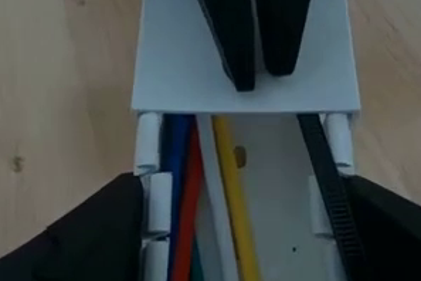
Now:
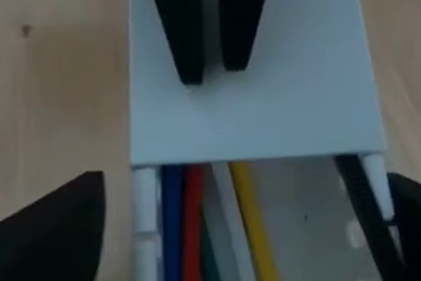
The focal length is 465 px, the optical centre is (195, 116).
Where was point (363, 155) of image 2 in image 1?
moved
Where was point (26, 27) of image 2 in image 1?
[17, 159]
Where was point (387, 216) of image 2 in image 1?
on the gripper
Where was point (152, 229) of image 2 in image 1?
moved
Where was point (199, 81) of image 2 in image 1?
moved
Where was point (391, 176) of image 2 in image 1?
on the gripper
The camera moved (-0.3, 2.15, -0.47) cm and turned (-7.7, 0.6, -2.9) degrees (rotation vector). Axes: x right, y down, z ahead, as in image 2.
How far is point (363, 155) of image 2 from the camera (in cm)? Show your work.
Same point in image 1: it moved, so can't triangulate
Estimated depth ~ 9.3 cm
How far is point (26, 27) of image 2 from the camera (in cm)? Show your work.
Same point in image 1: (17, 159)
Lens distortion: small
With the camera's turn undone = (17, 159) rotated by (7.7, -0.6, 2.9) degrees = (11, 87)
Disparity in y = 87 - 27 = 60 px
Pixels from centre = 87 - 116 = -29 px
Depth = (focal length * move down - pixels from centre * move ahead) / disparity = (465 * 2.15 - (-29) * (-0.47)) / 60 = (999.75 - 13.63) / 60 = 986.12 / 60 = 16.4 cm
